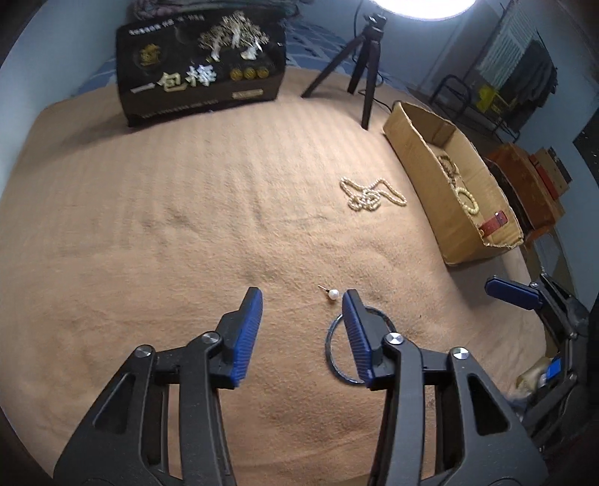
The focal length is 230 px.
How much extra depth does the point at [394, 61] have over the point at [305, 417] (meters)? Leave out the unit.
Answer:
1.24
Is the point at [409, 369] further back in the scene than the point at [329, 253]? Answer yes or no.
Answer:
no
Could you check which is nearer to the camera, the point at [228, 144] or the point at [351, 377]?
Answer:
point at [351, 377]
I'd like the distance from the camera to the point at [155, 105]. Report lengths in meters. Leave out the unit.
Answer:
0.22
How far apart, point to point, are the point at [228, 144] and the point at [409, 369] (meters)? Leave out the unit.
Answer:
0.27
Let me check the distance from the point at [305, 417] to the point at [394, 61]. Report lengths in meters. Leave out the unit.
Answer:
2.14
